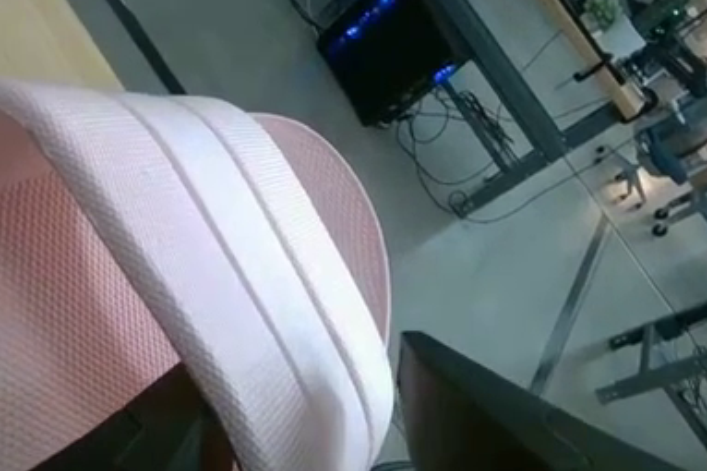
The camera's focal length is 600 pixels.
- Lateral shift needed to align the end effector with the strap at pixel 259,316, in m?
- 0.012 m left.
